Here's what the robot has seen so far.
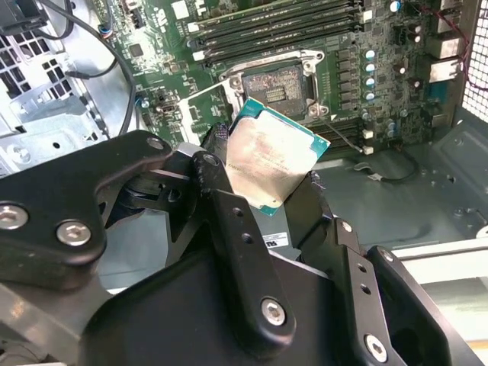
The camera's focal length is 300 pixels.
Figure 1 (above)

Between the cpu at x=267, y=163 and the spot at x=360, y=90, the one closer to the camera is the cpu at x=267, y=163.
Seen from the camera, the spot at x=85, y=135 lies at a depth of 25cm.
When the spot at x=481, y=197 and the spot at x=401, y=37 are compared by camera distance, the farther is the spot at x=401, y=37.
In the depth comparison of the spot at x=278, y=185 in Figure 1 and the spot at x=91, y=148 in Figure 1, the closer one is the spot at x=91, y=148 in Figure 1.
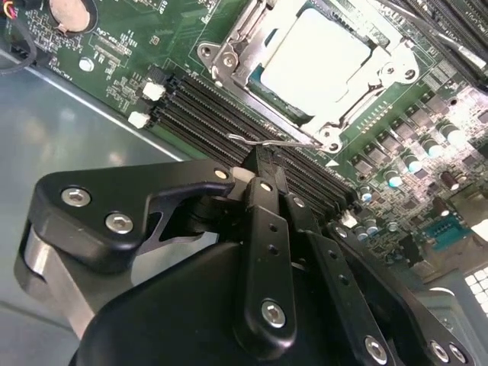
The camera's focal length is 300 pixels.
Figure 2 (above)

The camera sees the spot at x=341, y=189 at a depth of 20cm.
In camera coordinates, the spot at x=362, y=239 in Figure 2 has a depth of 23cm.
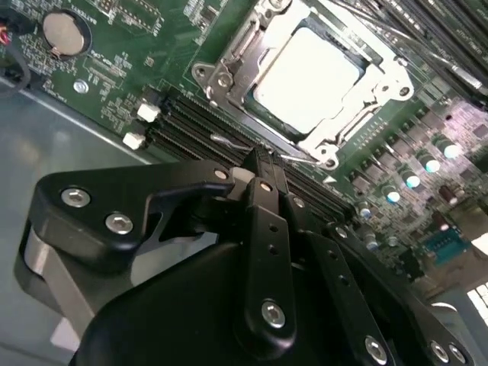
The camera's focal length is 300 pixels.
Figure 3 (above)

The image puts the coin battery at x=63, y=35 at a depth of 15cm.
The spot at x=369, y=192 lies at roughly 20cm from the camera.
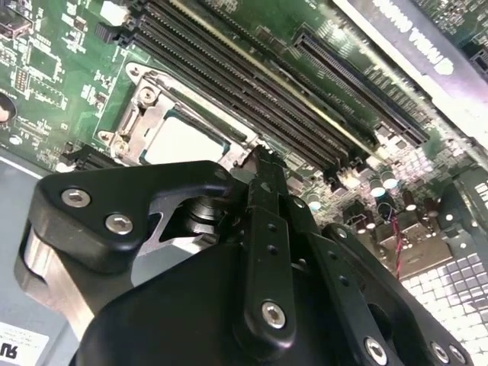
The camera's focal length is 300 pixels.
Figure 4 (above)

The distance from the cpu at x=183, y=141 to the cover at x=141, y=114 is 3cm.
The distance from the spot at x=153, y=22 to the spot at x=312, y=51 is 8cm.
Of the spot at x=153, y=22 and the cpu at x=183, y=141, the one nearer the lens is the spot at x=153, y=22.
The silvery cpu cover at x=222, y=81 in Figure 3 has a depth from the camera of 16cm.
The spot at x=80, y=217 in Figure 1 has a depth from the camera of 6cm.
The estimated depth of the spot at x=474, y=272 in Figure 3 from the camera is 19cm.
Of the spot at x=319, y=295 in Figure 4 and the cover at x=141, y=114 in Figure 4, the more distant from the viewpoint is the cover at x=141, y=114 in Figure 4.
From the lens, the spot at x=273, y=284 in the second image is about 7cm away.
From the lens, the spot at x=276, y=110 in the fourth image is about 17cm away.
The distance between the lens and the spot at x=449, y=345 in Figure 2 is 8cm.
